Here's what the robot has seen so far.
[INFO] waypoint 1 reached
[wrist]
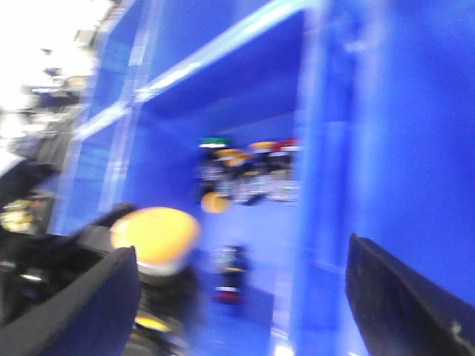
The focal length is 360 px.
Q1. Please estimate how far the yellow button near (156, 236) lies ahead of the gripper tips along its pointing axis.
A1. About 7.3 cm.

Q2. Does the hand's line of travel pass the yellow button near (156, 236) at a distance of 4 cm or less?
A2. No.

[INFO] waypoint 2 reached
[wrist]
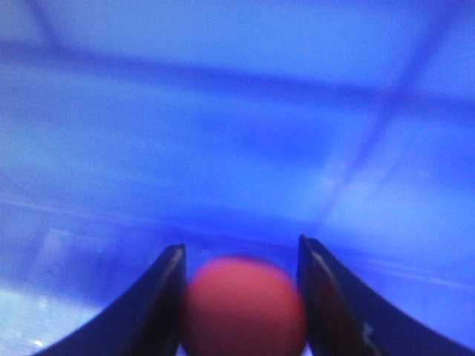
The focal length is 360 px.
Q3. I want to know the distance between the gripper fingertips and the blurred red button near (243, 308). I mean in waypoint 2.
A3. About 2.1 cm.

